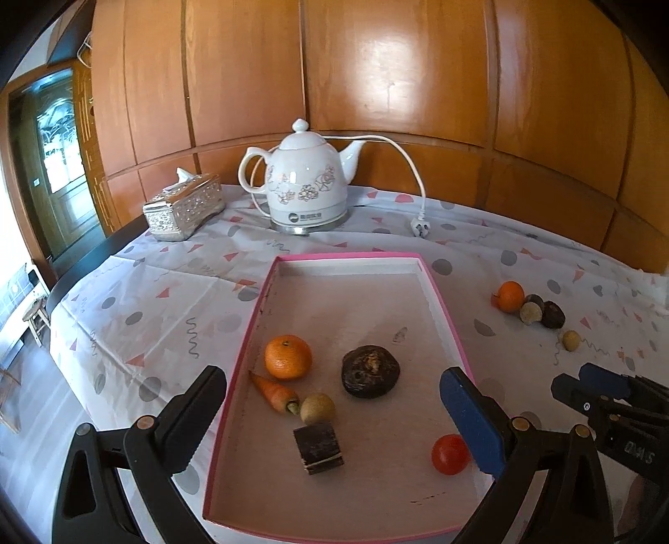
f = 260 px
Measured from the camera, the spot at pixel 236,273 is 35 cm away.
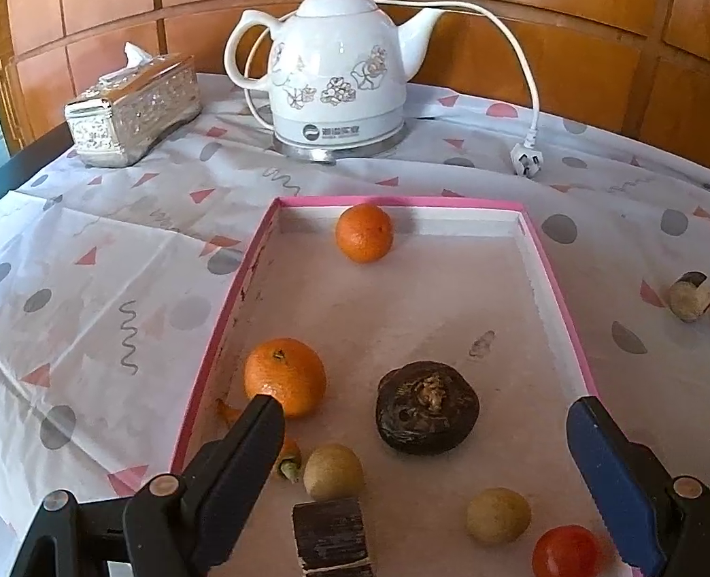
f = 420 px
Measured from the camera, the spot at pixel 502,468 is 17 cm away.
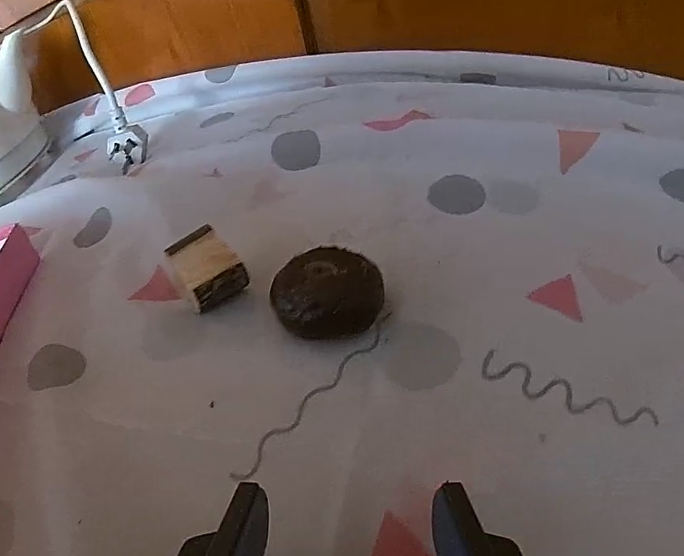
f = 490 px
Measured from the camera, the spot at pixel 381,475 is 14 cm away.
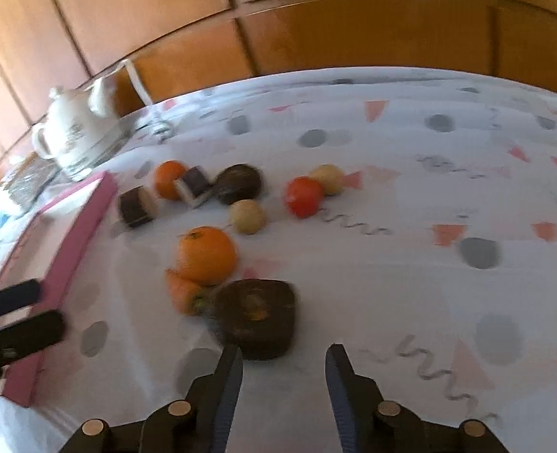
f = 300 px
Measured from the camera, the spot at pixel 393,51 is 36 cm away.
